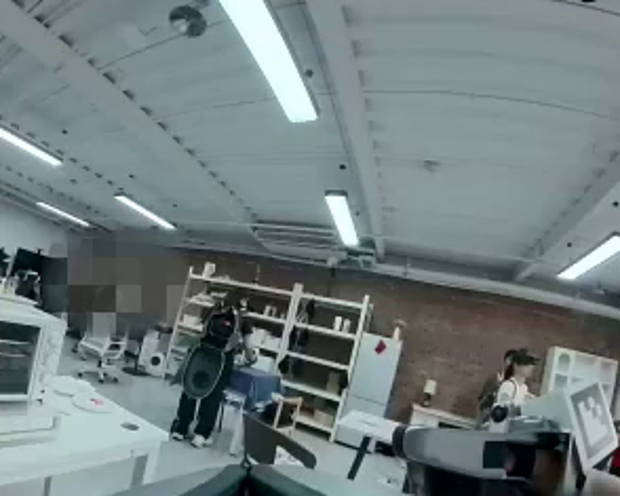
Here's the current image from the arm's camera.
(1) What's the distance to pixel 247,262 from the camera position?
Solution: about 5.11m
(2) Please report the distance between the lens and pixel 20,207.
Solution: about 4.42m
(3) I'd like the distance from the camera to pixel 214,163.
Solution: about 3.56m
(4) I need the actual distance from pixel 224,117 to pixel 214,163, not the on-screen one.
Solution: about 0.92m
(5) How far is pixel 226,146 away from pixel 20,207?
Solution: about 4.55m
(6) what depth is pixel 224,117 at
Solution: about 2.73m
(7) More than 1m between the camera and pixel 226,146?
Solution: yes
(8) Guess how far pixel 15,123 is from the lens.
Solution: about 2.85m
